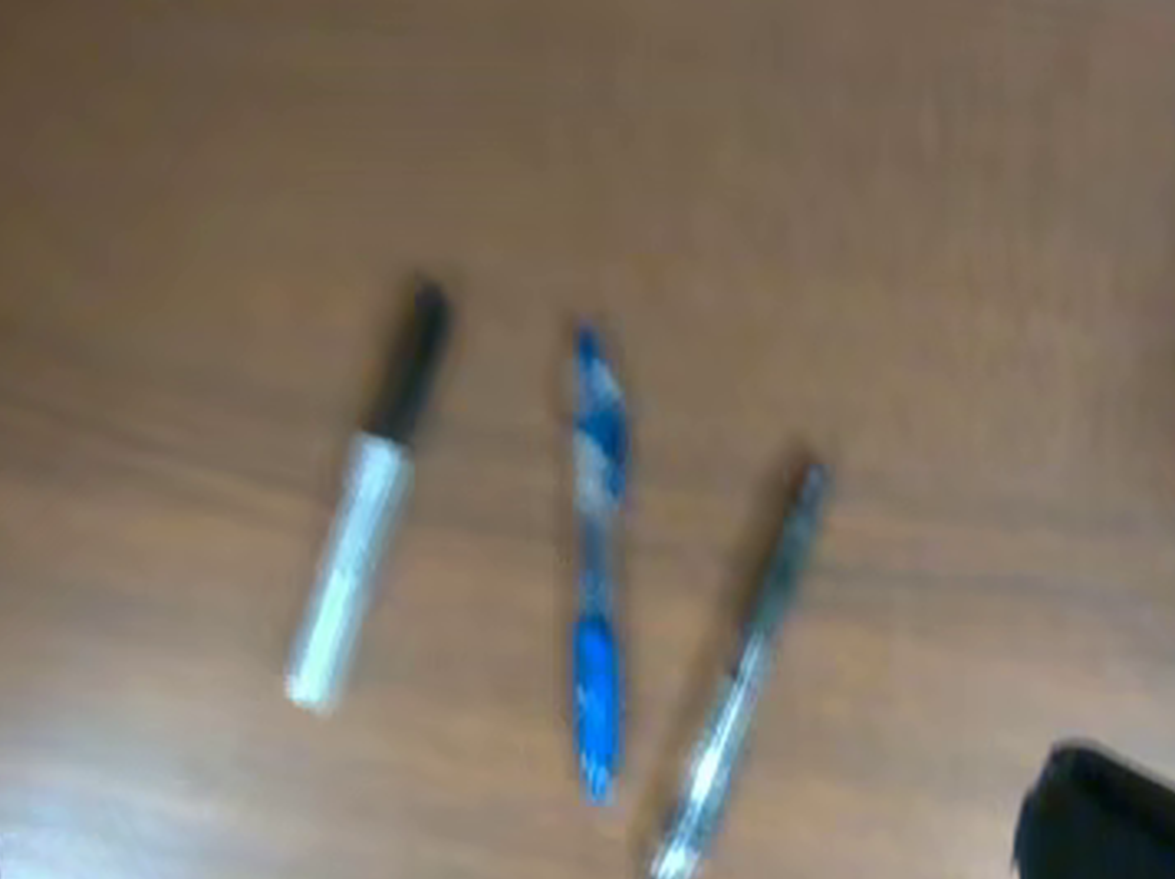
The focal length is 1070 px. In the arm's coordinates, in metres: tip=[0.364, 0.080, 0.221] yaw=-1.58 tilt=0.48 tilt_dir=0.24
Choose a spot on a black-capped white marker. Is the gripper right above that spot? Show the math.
Black-capped white marker: at (376, 469)
Going straight down, the gripper lands at: (618, 542)
Error right in the image ≈ -0.073 m
Error up in the image ≈ 0.022 m
Image right, in the arm's axes = (cos(yaw), sin(yaw)) = (cos(-1.58), sin(-1.58)) = (-0.009, -1.000)
Image up, in the arm's axes = (-sin(yaw), cos(yaw)) = (1.000, -0.009)
Move = error right × image right + error up × image up = -0.073 × (-0.009, -1.000) + 0.022 × (1.000, -0.009) = (0.023, 0.073) m
Target = tip + move = (0.364, 0.080) + (0.023, 0.073) = (0.387, 0.153) m
Distance to move = √(0.023² + 0.073²) = 0.077 m
Lined up (within 0.02 m)? 0.077 ≥ 0.02, so no
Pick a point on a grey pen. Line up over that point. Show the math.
Grey pen: at (712, 758)
Going straight down, the gripper lands at: (618, 542)
Error right in the image ≈ 0.029 m
Error up in the image ≈ -0.064 m
Image right, in the arm's axes = (cos(yaw), sin(yaw)) = (cos(-1.58), sin(-1.58)) = (-0.009, -1.000)
Image up, in the arm's axes = (-sin(yaw), cos(yaw)) = (1.000, -0.009)
Move = error right × image right + error up × image up = 0.029 × (-0.009, -1.000) + (-0.064) × (1.000, -0.009) = (-0.064, -0.028) m
Target = tip + move = (0.364, 0.080) + (-0.064, -0.028) = (0.300, 0.052) m
Distance to move = √((-0.064)² + (-0.028)²) = 0.070 m
Lined up before the move (within 0.02 m)? 0.070 ≥ 0.02, so no
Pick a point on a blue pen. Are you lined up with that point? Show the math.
Blue pen: at (597, 393)
Going straight down, the gripper lands at: (618, 542)
Error right in the image ≈ -0.006 m
Error up in the image ≈ 0.045 m
Image right, in the arm's axes = (cos(yaw), sin(yaw)) = (cos(-1.58), sin(-1.58)) = (-0.009, -1.000)
Image up, in the arm's axes = (-sin(yaw), cos(yaw)) = (1.000, -0.009)
Move = error right × image right + error up × image up = -0.006 × (-0.009, -1.000) + 0.045 × (1.000, -0.009) = (0.045, 0.006) m
Target = tip + move = (0.364, 0.080) + (0.045, 0.006) = (0.409, 0.086) m
Distance to move = √(0.045² + 0.006²) = 0.045 m
Lined up (within 0.02 m)? 0.045 ≥ 0.02, so no
